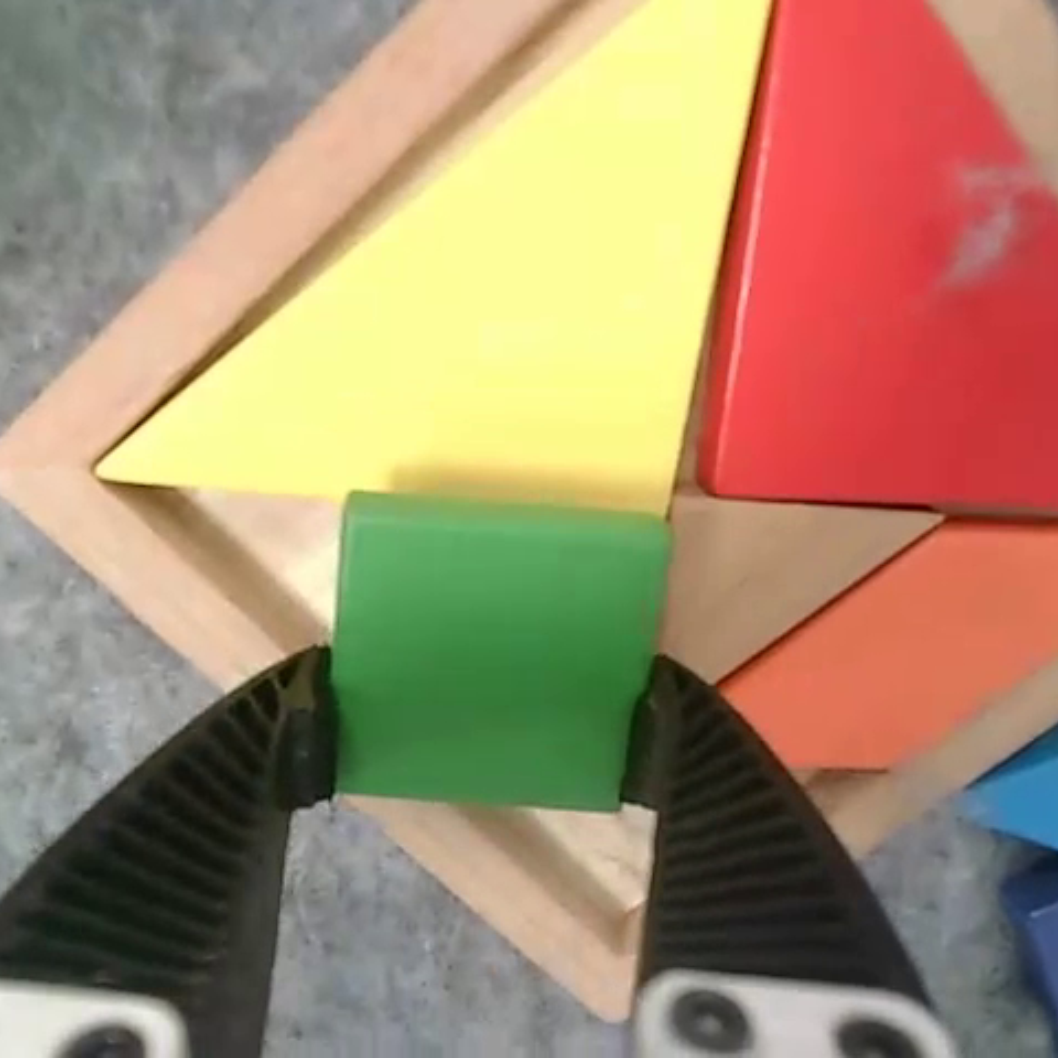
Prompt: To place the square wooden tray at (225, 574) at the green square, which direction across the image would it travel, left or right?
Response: right

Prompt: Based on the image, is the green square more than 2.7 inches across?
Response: no

